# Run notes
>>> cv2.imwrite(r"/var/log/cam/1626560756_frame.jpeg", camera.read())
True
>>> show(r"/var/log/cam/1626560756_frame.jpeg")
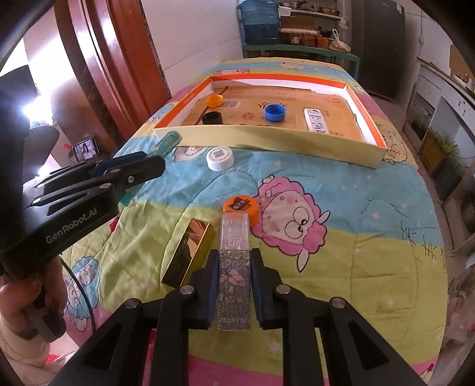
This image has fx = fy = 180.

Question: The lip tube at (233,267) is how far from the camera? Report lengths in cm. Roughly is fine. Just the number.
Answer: 11

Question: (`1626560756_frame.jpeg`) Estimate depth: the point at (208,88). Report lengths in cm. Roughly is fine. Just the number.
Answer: 33

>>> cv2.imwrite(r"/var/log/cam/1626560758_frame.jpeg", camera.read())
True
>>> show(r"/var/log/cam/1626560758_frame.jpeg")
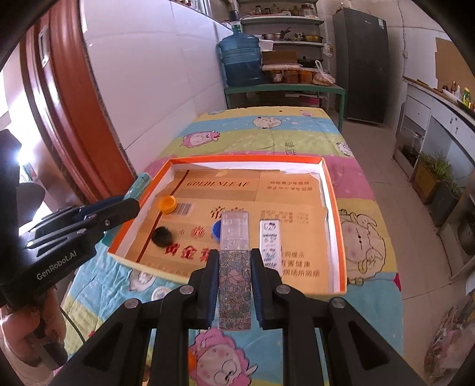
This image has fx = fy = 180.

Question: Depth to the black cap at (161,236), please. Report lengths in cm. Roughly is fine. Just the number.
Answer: 24

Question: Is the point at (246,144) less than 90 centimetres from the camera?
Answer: yes

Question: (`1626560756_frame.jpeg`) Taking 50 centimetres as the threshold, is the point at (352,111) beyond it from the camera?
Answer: no

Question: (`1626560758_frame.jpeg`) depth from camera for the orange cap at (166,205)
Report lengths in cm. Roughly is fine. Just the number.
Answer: 28

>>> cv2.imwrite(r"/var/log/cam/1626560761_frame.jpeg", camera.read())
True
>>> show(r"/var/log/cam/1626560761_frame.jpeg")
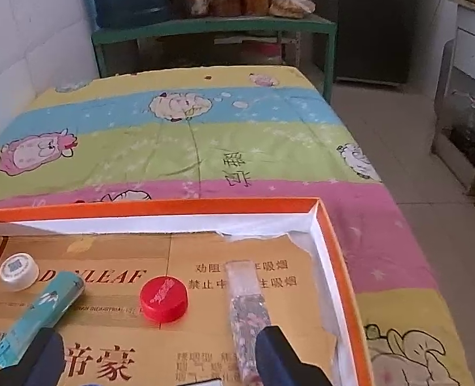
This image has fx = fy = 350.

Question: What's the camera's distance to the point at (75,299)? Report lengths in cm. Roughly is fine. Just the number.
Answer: 20

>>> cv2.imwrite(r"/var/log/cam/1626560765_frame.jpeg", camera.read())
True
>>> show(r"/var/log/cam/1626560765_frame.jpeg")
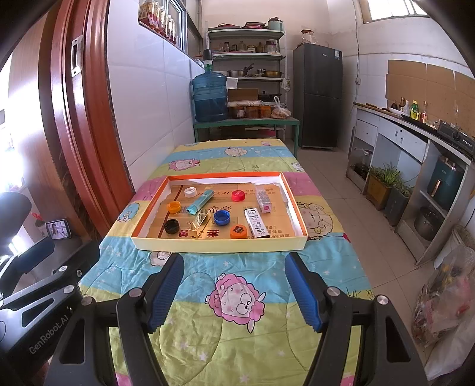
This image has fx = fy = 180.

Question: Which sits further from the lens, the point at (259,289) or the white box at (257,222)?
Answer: white box at (257,222)

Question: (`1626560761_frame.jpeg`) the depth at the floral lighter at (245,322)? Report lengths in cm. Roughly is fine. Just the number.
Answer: 18

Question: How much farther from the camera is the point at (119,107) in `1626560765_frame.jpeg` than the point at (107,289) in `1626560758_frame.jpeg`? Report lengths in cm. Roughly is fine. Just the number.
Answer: 16

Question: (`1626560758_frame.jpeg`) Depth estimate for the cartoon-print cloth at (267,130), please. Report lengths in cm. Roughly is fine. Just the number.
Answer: 46

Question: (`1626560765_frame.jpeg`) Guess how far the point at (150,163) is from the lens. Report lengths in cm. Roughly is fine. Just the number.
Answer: 58

